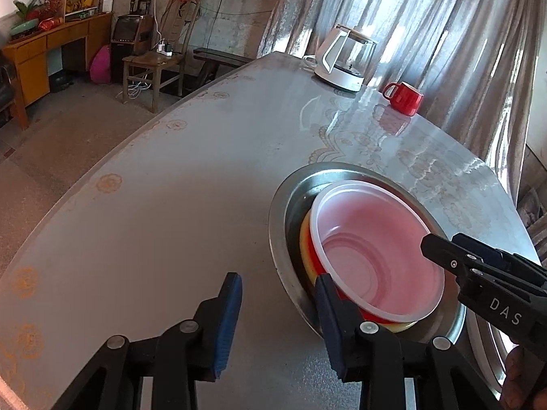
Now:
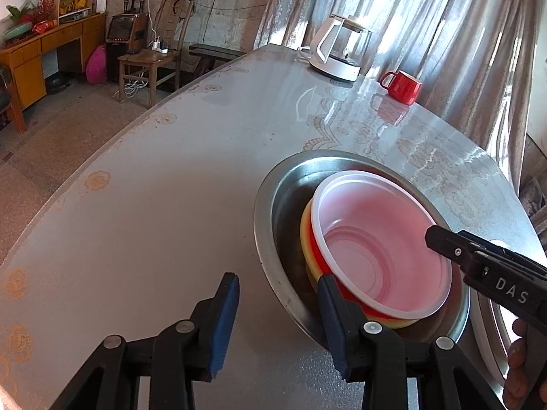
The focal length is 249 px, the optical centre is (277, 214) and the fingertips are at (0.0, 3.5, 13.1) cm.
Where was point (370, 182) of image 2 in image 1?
[369, 191]
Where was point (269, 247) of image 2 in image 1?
[283, 254]
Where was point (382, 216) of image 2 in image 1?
[379, 224]
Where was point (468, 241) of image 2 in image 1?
[465, 253]
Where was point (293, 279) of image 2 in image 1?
[302, 283]
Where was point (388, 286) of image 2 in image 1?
[383, 290]
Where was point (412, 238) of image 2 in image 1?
[408, 246]
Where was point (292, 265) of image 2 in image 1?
[299, 270]
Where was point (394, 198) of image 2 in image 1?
[392, 208]
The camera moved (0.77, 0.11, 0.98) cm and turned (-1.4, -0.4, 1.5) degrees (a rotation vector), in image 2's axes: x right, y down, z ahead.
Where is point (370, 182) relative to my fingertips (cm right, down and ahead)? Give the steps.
In image 1: (369, 191)
Lens distortion: small
Without the rotation = (369, 191) rotated by (1.4, 0.4, -1.5) degrees = (371, 182)
Disparity in x = 371 - 370 = 1 px, too small to triangulate
Depth: about 18.4 cm
Right of the camera: about 7.3 cm
Down from the camera: about -2.5 cm
Offset = (right, down, depth) - fingertips = (7.3, -2.5, 18.4) - (0.0, 3.5, 13.1) = (7.3, -6.0, 5.3) cm
Is that point where the fingertips would close? no
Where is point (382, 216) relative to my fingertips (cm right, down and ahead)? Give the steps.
In image 1: (379, 224)
Lens distortion: small
Without the rotation = (379, 224) rotated by (1.4, 0.4, -1.5) degrees = (381, 215)
Disparity in x = 381 - 382 = -1 px, too small to triangulate
Depth: about 19.2 cm
Right of the camera: about 8.6 cm
Down from the camera: about 0.2 cm
Offset = (right, down, depth) - fingertips = (8.6, 0.2, 19.2) - (0.0, 3.5, 13.1) = (8.6, -3.3, 6.1) cm
Is that point where the fingertips would close? no
